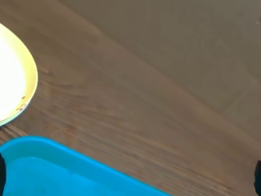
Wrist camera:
### Give me the side offset to the tray at (75,178), measured from the fingertips. Round it. Write numbers in words.
Six centimetres to the left.

### How far forward along the gripper's axis does the tray at (75,178) sit relative to the gripper's fingertips? Round it. Write numbers in words.
Thirteen centimetres.

### What's the vertical misalignment between the gripper heading and the tray at (75,178), seen in the wrist cam? Round it. Write numbers in words.
Fifteen centimetres down.

